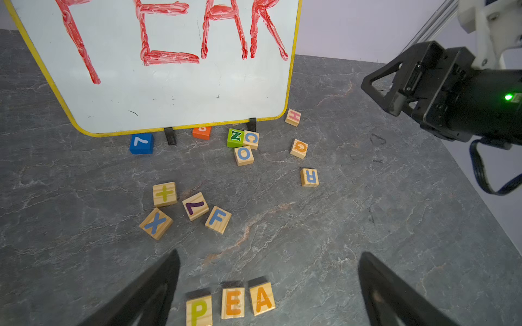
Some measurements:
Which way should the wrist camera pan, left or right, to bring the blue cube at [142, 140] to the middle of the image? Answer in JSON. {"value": "left"}
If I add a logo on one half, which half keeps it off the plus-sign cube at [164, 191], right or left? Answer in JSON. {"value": "right"}
